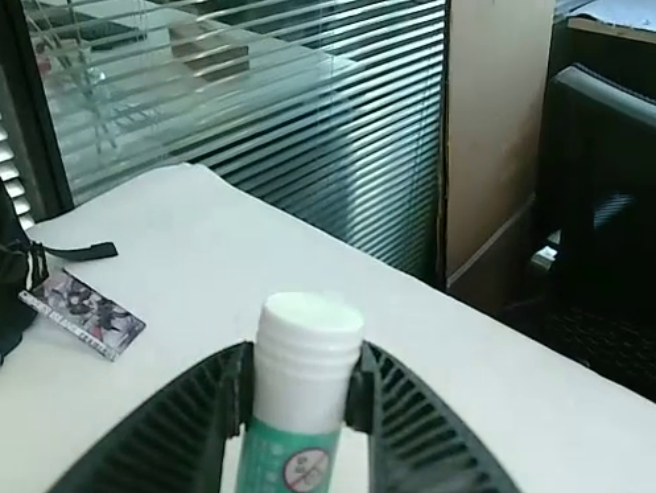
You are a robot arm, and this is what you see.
Which is the more faraway one, the surface at (264, 8) or the surface at (288, 413)?
a) the surface at (288, 413)
b) the surface at (264, 8)
b

Which is the more faraway one, the surface at (359, 49) or the surface at (454, 302)?
a) the surface at (359, 49)
b) the surface at (454, 302)
a

Which is the more faraway one, the surface at (632, 319) or the surface at (613, 60)?
a) the surface at (613, 60)
b) the surface at (632, 319)
a

Need depth of the surface at (140, 243) from the camera.
a) 640mm
b) 300mm
a

How far apart are the surface at (264, 8) and the surface at (632, 319) in real space, point to point?
a) 246mm
b) 393mm
c) 627mm
d) 1002mm
c

what is distance between the surface at (288, 413) and the surface at (454, 302)
a) 456mm
b) 209mm
a

